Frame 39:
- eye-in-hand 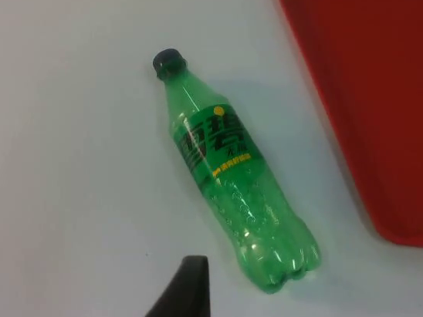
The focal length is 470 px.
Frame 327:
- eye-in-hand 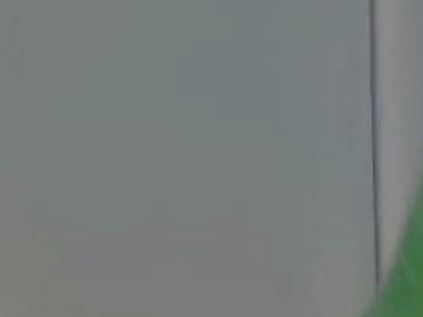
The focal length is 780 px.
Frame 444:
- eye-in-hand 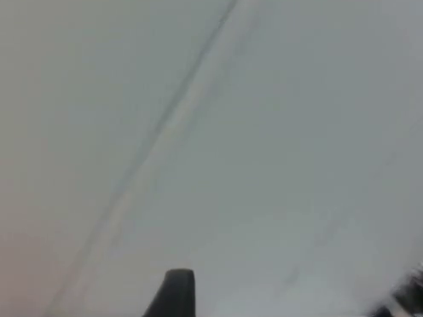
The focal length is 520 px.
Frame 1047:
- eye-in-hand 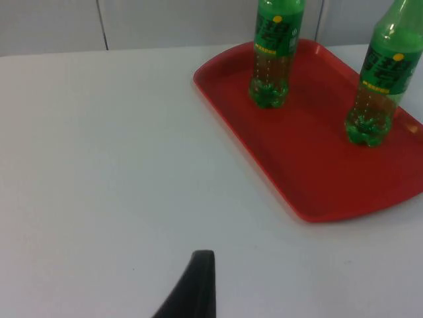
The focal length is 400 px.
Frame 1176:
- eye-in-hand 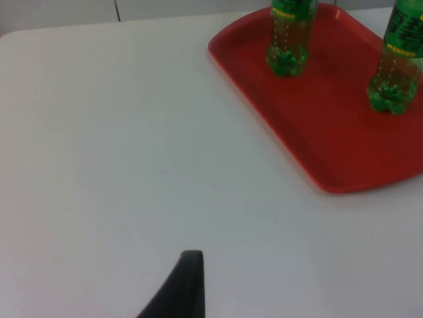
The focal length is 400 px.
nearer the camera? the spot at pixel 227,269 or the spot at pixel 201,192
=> the spot at pixel 227,269
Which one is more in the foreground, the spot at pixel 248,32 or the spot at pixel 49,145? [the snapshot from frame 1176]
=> the spot at pixel 49,145
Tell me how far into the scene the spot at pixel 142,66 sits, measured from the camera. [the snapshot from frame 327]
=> 232 millimetres
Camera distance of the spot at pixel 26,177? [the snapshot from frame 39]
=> 421 millimetres
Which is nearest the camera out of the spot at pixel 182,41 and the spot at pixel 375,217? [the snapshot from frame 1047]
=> the spot at pixel 375,217
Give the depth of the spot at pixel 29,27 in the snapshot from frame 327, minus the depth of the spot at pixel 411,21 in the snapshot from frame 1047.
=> -244 millimetres
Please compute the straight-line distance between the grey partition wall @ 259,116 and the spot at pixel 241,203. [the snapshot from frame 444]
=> 134 millimetres
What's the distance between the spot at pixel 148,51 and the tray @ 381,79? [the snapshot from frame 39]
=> 247 millimetres
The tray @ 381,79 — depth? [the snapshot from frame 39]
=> 500 millimetres
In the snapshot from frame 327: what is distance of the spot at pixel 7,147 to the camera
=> 216 millimetres
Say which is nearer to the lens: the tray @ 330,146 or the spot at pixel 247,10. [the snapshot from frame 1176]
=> the tray @ 330,146
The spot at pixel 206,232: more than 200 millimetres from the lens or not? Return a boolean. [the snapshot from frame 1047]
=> true
